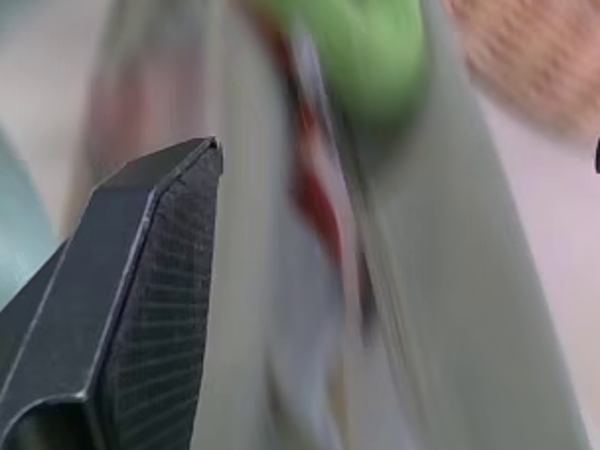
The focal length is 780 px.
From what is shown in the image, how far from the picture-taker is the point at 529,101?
42.3cm

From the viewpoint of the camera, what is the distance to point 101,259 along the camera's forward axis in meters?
0.071

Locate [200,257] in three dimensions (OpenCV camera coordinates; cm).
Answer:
(-1.1, 0.4, 9.0)

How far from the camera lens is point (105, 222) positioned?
2.93 inches

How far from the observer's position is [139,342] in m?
0.070

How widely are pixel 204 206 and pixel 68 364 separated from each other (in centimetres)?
3.4

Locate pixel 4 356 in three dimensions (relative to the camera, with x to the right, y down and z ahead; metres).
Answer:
(-0.023, 0.010, 0.063)

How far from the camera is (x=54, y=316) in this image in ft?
0.217

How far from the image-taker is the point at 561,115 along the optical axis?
1.384 ft

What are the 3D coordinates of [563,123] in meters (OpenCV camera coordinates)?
(0.147, -0.056, 0.424)

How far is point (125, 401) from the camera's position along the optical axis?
0.067 m

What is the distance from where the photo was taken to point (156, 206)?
0.249ft

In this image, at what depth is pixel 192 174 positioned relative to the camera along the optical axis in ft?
0.285
